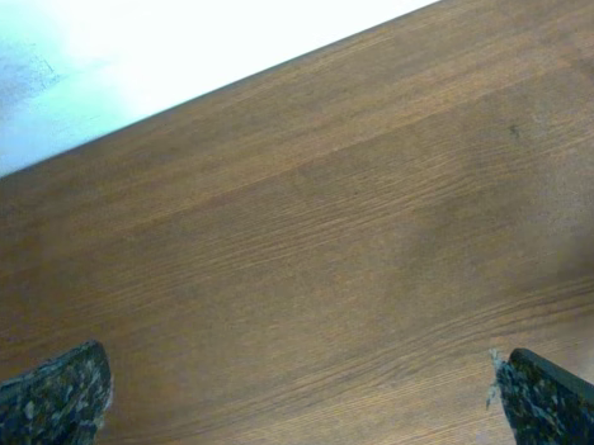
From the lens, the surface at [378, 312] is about 0.465 m away.
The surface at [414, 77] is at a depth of 0.514 m.
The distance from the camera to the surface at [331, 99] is 0.534 m.
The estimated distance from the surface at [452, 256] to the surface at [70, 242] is 0.500 m.
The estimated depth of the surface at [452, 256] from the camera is 0.459 m.
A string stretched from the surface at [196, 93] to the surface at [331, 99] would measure 0.190 m.
